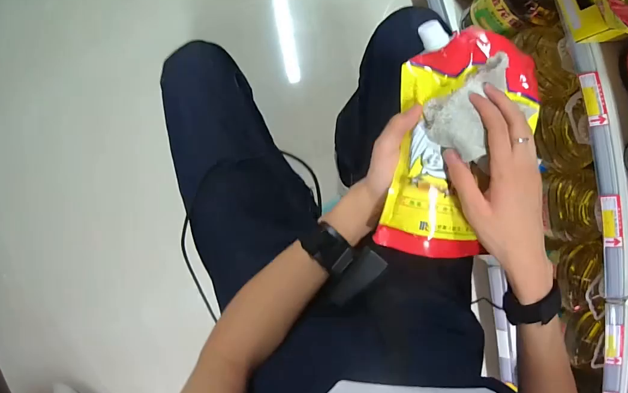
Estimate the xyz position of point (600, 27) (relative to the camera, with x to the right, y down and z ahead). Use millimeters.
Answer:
(377, -258, 359)

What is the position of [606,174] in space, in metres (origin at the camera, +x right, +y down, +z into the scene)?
(0.460, -0.052, 0.453)

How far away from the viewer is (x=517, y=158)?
0.936 feet

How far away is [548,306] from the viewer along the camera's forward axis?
0.27 meters

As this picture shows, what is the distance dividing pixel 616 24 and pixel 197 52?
1.844 ft

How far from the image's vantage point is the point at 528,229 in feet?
0.92

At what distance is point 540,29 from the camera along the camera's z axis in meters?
0.62

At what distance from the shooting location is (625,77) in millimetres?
432

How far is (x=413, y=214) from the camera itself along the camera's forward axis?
34.1 cm

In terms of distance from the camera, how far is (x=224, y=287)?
0.46 metres

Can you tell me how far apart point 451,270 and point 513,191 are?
18.7 centimetres

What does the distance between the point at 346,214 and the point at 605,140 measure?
1.456ft

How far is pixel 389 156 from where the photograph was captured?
346mm

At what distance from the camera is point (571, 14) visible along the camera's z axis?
1.306 ft

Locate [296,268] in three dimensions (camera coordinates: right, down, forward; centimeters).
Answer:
(-1.9, 7.2, 37.3)
